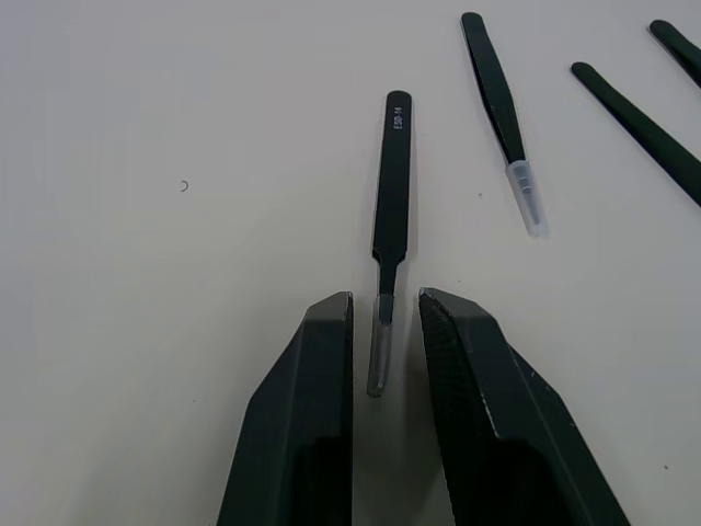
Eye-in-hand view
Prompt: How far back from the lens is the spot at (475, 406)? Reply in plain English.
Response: Somewhere near 64 mm.

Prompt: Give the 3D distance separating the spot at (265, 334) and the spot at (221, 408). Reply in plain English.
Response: approx 19 mm

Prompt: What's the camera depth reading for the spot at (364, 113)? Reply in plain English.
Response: Roughly 154 mm from the viewpoint.

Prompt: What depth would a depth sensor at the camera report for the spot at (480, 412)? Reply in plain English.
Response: The spot at (480, 412) sits about 63 mm away.

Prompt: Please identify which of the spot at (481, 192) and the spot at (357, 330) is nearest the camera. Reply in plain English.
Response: The spot at (357, 330), it seems.

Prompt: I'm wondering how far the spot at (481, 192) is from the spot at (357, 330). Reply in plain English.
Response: ~61 mm

